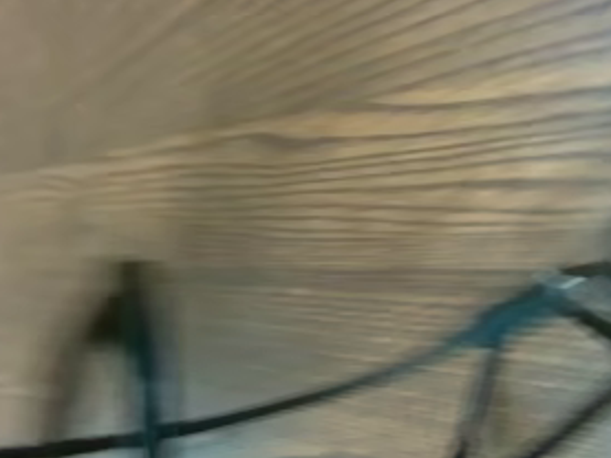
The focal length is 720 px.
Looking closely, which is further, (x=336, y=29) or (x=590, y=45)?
(x=336, y=29)

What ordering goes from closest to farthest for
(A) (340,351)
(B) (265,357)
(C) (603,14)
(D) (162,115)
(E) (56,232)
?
(C) (603,14)
(A) (340,351)
(B) (265,357)
(D) (162,115)
(E) (56,232)

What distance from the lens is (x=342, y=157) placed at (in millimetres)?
323

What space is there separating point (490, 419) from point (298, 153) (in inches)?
5.81

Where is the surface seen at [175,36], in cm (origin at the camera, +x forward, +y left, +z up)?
(39.0, 6.9, 10.3)

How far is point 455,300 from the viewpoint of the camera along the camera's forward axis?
11.50 inches

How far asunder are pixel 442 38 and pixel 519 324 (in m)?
0.115

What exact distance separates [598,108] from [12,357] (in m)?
0.502

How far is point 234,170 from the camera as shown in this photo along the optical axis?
14.63 inches

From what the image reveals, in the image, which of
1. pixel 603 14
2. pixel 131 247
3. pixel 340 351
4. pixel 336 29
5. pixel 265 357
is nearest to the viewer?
pixel 603 14

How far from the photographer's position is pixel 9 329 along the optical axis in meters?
0.576

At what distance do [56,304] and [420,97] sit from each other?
33.9 cm

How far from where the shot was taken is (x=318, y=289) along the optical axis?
342 mm

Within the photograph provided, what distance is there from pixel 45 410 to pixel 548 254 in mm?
436

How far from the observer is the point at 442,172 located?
0.948 ft

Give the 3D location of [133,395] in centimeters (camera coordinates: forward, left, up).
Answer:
(46.7, 11.3, -11.0)

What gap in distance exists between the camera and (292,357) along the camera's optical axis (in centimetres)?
36.2

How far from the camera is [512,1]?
261mm

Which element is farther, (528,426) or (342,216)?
(342,216)

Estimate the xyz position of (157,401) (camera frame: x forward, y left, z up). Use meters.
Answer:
(0.447, 0.093, -0.110)

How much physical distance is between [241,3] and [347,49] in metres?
0.071

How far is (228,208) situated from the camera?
1.244 feet
